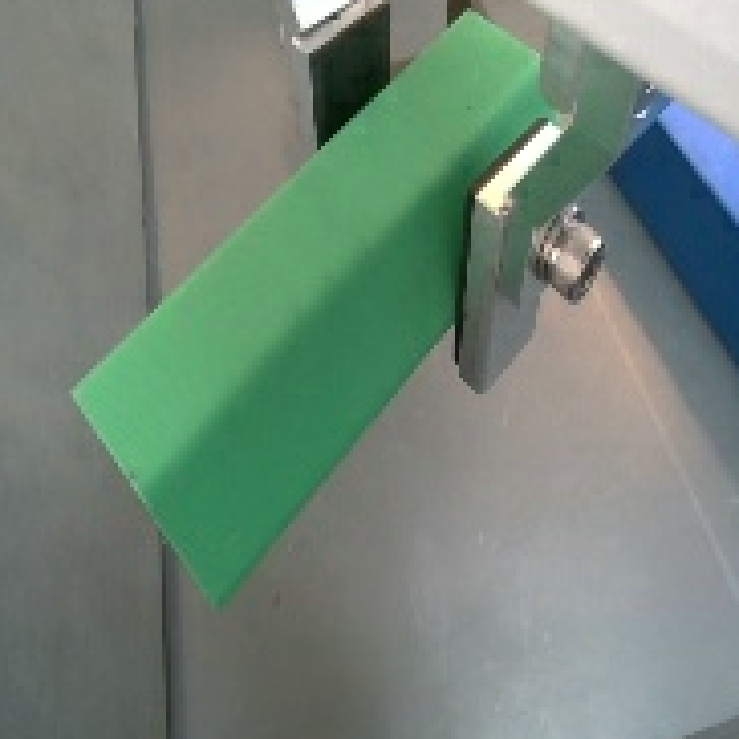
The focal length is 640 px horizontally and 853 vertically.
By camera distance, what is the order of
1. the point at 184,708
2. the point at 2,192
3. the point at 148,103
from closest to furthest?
the point at 184,708
the point at 2,192
the point at 148,103

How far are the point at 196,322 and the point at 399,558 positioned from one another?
7.96 inches

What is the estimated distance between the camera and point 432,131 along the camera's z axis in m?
0.121

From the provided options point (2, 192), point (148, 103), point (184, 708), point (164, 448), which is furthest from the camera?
point (148, 103)

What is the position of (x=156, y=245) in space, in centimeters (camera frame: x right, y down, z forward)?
(-12.9, -5.6, 38.7)

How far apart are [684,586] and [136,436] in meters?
0.264

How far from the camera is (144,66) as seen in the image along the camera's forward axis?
1.554ft

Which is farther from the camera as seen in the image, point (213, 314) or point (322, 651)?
point (322, 651)

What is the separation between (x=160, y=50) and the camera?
0.482m

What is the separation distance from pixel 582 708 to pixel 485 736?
0.042m

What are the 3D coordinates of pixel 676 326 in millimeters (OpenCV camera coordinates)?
(172, -18, 351)

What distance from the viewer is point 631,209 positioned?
395 millimetres

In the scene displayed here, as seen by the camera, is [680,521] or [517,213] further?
[680,521]

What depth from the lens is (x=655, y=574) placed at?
0.283 metres

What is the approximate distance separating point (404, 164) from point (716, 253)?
282 millimetres

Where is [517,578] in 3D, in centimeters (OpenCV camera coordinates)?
(6.7, 7.1, 28.4)

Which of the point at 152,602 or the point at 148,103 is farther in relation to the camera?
the point at 148,103

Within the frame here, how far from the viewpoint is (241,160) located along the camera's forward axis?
0.422 m

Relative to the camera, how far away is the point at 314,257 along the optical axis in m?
0.109

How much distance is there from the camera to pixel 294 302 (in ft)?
0.345

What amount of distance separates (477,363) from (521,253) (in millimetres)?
23

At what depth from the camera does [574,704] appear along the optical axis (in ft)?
0.844
